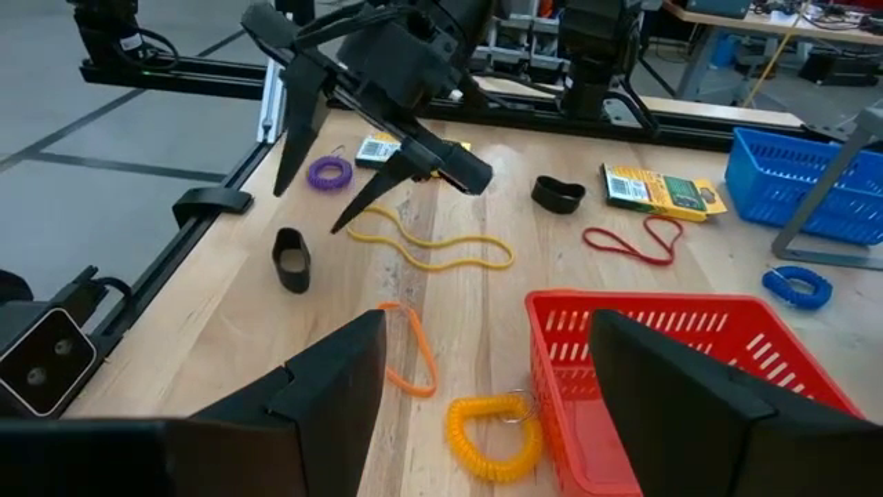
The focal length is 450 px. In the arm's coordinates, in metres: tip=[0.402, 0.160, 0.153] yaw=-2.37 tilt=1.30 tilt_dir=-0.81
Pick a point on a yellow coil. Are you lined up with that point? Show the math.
Yellow coil: pixel (501, 471)
Where the gripper would land if lowered vertically: below the picture
Gap right in the picture ≈ 0.027 m
Gap up in the picture ≈ 0.042 m
Picture right, in the arm's axes = (cos(yaw), sin(yaw)) = (cos(-2.37), sin(-2.37)) = (-0.717, -0.697)
Picture up, in the arm's axes = (-sin(yaw), cos(yaw)) = (0.697, -0.717)
Move = gap right * picture right + gap up * picture up = 0.027 * (-0.717, -0.697) + 0.042 * (0.697, -0.717) = (0.010, -0.049) m
Goal = tip + move = (0.402, 0.160) + (0.010, -0.049) = (0.412, 0.111) m
Distance to move = sqrt(0.010^2 + (-0.049)^2) = 0.050 m
Lined up (within 0.02 m)? 0.050 >= 0.02, so no
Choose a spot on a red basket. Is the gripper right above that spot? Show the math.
Red basket: pixel (731, 326)
Where the gripper would land if lowered vertically: below the picture
Gap right in the picture ≈ 0.177 m
Gap up in the picture ≈ 0.121 m
Picture right, in the arm's axes = (cos(yaw), sin(yaw)) = (cos(-2.37), sin(-2.37)) = (-0.717, -0.697)
Picture up, in the arm's axes = (-sin(yaw), cos(yaw)) = (0.697, -0.717)
Move = gap right * picture right + gap up * picture up = 0.177 * (-0.717, -0.697) + 0.121 * (0.697, -0.717) = (-0.043, -0.210) m
Goal = tip + move = (0.402, 0.160) + (-0.043, -0.210) = (0.359, -0.050) m
Distance to move = sqrt((-0.043)^2 + (-0.210)^2) = 0.214 m
Lined up (within 0.02 m)? 0.214 >= 0.02, so no
